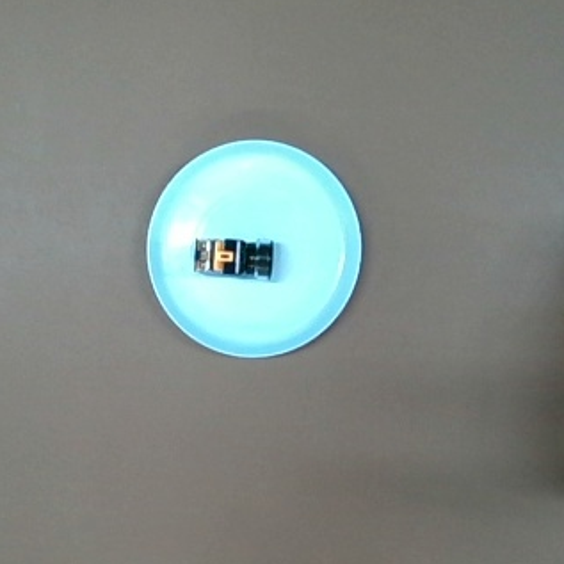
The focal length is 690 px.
I want to know how far the blue plate is from the camera.
60.2 cm
how wide the blue plate is?
18.6 cm
